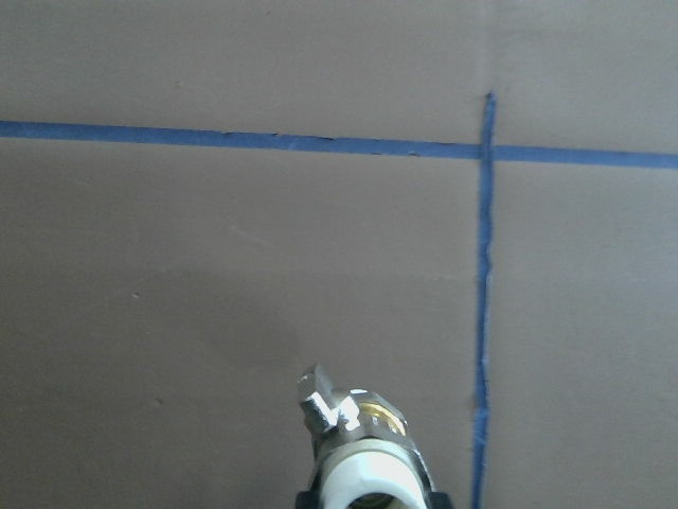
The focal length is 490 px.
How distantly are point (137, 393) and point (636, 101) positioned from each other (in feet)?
1.209

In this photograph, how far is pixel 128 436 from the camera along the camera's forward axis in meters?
0.289

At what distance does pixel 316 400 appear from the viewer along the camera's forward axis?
0.203 m

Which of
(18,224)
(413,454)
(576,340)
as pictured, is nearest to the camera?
(413,454)

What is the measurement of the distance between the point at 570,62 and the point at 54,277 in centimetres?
35.2

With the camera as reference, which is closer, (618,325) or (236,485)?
(236,485)

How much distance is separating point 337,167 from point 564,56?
0.169m

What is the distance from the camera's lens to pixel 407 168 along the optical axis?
0.312m

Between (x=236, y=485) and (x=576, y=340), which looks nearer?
(x=236, y=485)

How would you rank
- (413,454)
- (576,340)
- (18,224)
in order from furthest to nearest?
(576,340) → (18,224) → (413,454)

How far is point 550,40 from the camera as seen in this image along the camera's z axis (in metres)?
0.325

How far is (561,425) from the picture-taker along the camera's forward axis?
0.311 m

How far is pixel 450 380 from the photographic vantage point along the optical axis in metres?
0.306

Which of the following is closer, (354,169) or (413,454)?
(413,454)

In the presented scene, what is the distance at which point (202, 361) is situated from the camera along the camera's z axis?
29.5 cm

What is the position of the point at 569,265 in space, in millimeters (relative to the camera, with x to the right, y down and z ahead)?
(148, 5, 317)

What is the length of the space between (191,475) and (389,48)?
290mm

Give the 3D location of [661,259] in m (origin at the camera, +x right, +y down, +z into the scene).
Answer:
(0.212, 0.001, 0.323)

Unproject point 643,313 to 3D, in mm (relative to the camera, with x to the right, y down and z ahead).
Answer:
(198, 36, 320)

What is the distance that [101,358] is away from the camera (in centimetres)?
29.0

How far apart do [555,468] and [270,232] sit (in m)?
0.231

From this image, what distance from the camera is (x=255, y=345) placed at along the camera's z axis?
0.298 metres

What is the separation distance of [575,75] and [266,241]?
0.230 meters
